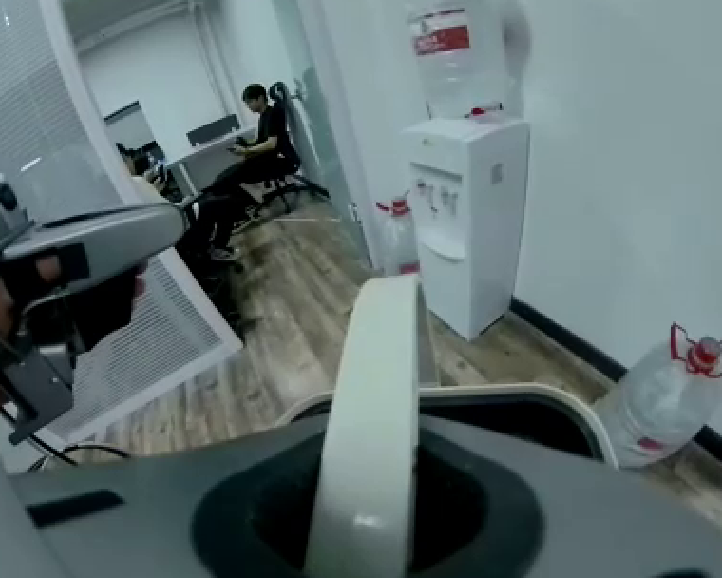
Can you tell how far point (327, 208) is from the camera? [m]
2.662m
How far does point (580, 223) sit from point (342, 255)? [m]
1.475m
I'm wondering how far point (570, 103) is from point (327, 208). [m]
2.293m
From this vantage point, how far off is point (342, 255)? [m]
1.964m
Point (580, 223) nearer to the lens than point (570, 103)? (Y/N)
N
